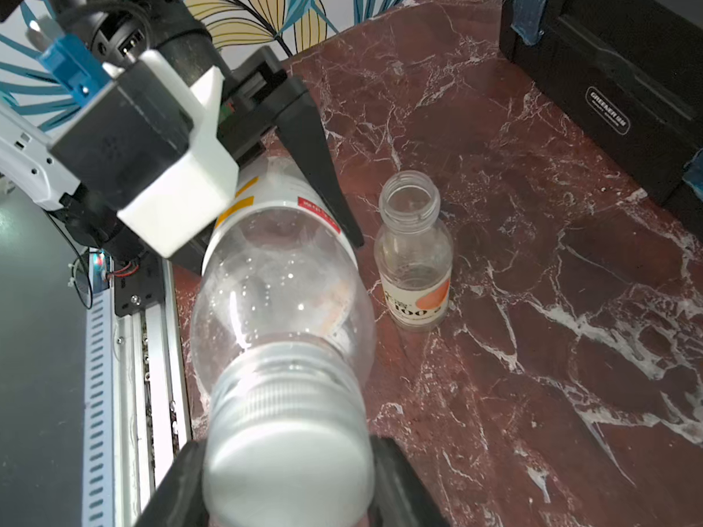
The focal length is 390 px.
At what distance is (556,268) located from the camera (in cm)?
44.5

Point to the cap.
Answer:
[288,493]

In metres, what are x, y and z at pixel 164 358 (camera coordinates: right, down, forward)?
(-0.234, 0.110, 0.463)

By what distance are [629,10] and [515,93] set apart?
7.02 inches

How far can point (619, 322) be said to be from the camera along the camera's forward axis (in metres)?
0.415

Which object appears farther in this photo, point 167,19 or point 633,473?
point 633,473

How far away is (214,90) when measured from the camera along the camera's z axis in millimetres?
147

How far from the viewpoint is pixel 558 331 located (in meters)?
0.418

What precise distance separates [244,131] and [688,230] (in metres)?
0.459

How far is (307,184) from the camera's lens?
18.0cm

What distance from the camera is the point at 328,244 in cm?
14.0

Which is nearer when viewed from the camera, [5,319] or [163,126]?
[163,126]

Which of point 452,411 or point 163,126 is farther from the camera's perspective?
point 452,411

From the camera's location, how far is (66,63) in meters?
0.094

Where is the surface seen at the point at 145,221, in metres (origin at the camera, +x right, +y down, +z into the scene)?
(-0.062, -0.012, 0.109)

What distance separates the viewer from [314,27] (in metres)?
0.708

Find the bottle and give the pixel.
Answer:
(281, 283)

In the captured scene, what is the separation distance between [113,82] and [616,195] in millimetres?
511

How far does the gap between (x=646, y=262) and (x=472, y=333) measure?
178 millimetres
